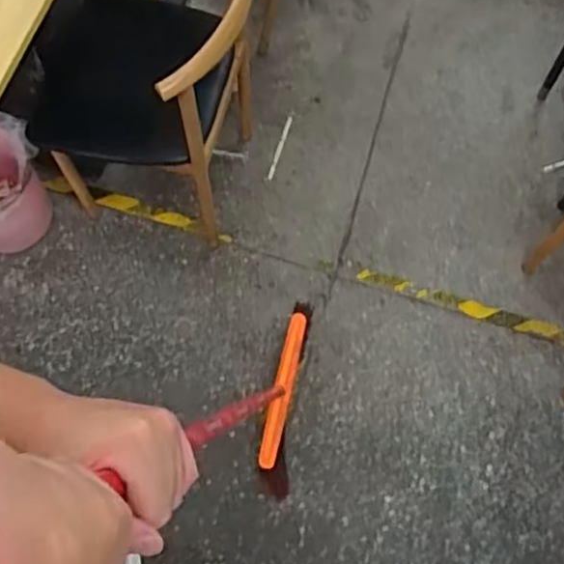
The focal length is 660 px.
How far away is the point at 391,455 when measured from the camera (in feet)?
4.611

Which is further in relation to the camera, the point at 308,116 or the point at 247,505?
the point at 308,116

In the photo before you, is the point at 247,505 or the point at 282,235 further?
the point at 282,235

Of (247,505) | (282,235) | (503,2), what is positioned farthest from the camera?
(503,2)

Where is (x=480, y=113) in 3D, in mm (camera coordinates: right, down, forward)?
(528, -447, 1683)

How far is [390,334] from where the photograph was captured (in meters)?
1.470

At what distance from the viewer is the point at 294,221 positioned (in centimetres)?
155.8

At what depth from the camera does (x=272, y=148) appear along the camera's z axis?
1663 mm

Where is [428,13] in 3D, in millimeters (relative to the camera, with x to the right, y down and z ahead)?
(412, -752, 1747)

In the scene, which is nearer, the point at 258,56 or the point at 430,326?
the point at 430,326

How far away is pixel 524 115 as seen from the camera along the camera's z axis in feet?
5.462

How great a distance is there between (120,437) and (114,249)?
1.174 metres

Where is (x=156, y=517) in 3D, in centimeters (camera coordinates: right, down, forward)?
(-7.0, 13.2, 39.8)

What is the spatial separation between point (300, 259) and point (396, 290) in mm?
229

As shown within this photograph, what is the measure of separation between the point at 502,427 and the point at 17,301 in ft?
3.558

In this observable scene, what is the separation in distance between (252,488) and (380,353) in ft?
1.242

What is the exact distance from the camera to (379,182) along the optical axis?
1598 millimetres

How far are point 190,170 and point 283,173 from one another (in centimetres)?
39.2

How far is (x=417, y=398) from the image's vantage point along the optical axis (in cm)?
143.2

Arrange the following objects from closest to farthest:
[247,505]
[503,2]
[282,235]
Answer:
[247,505]
[282,235]
[503,2]

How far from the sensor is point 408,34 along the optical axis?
1.734 meters

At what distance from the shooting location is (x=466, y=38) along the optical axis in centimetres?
172.5

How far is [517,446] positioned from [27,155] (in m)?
1.170
